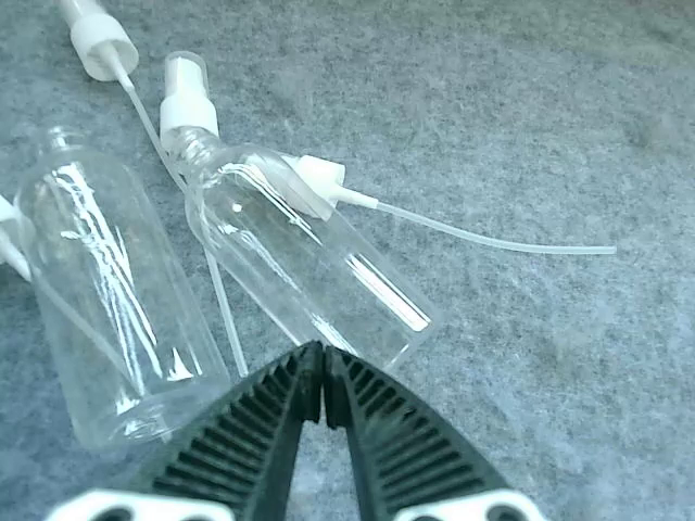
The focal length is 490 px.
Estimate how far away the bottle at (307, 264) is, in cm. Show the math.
Physical span ≈ 12.1 cm
Opposite edges: (179, 128), (396, 359)
Apparent span = √((396 − 179)² + (359 − 128)²) = 317 px
Depth = focal length × physical span ÷ apparent span = 490 × 12.1 ÷ 317 = 18.7 cm
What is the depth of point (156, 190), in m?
0.196
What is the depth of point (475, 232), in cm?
21.2
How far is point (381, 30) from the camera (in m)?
0.264
